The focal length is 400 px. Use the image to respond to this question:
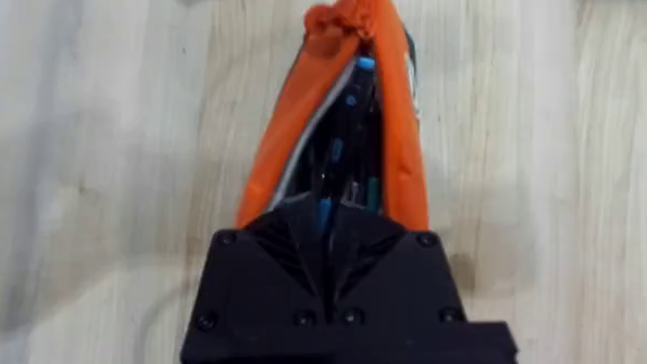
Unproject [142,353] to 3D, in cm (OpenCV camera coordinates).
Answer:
(-11.9, 11.3, 26.2)

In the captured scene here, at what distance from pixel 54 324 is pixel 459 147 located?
0.300 m

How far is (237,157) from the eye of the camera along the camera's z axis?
278mm

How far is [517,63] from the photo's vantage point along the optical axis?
29.5 cm

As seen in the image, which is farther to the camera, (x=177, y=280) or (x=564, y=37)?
(x=564, y=37)

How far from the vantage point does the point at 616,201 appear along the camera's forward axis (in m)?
0.286

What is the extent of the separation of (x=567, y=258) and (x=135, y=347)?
0.987 ft

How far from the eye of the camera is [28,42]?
11.04 inches

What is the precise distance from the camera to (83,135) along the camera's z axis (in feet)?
0.903

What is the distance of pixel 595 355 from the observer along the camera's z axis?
0.274 m

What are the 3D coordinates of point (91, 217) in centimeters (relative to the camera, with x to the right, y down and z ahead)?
(-15.7, 2.4, 26.9)

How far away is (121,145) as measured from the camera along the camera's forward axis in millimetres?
276

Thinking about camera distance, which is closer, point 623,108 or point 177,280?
point 177,280

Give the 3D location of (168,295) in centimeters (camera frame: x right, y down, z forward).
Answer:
(-10.4, 7.6, 26.6)

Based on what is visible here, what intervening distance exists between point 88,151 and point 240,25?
13.9 cm

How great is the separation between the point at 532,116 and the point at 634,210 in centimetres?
9.9

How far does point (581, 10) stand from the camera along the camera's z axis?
302 mm

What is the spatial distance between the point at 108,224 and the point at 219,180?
7.9 centimetres

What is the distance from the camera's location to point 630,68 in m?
0.298

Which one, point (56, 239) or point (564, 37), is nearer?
point (56, 239)

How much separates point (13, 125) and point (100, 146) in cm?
6.1
